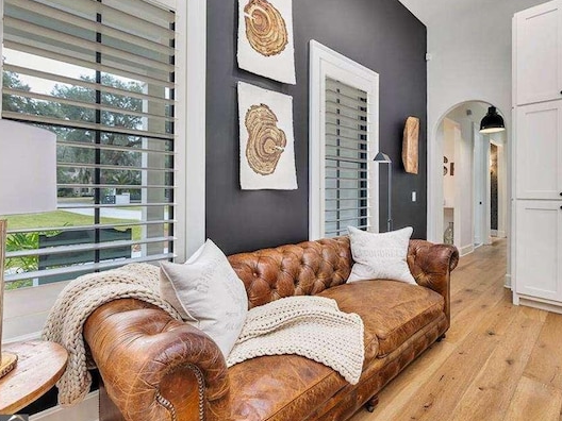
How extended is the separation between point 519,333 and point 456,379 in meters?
1.08

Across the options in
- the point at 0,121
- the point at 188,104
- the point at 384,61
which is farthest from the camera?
the point at 384,61

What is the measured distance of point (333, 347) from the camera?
4.87 ft

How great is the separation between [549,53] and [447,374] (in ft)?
9.97

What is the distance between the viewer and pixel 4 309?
1.52m

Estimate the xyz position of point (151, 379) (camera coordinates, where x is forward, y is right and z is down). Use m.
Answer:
(0.88, -0.33, 0.43)

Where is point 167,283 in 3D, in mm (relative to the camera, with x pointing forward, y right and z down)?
(1349, -440, 285)

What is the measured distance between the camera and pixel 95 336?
3.68 ft

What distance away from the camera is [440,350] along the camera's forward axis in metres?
2.38

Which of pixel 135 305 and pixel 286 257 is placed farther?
pixel 286 257

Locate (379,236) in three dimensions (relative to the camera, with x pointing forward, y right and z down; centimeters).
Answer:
(266, 79, 21)

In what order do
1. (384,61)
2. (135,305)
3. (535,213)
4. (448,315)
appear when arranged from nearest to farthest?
(135,305) → (448,315) → (535,213) → (384,61)

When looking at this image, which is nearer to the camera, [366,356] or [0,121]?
[0,121]

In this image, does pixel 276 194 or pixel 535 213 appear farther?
pixel 535 213

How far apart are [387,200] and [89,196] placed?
3.03 metres

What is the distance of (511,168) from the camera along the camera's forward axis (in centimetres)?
339

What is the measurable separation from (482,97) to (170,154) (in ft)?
12.6

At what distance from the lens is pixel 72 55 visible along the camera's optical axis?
166cm

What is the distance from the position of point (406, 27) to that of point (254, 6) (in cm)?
257

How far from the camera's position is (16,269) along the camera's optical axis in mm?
1567

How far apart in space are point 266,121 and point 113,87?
3.30ft

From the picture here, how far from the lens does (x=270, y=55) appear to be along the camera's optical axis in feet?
8.12

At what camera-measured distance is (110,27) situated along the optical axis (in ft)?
5.74
